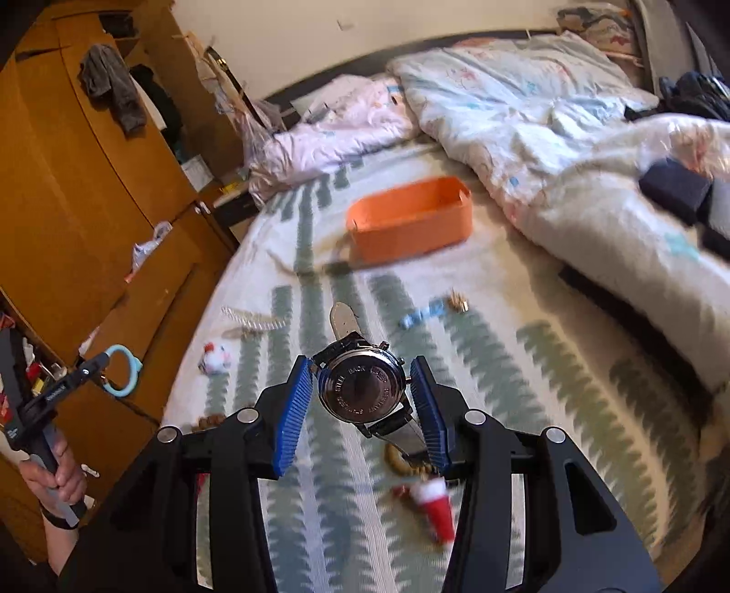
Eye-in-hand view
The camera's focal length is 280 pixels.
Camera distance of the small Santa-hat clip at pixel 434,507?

about 6.6 inches

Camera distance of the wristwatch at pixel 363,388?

about 4.6 inches

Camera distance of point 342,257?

about 19.7 inches

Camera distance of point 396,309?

about 13.9 inches

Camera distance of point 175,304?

about 41.3 inches

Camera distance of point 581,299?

about 10.5 inches

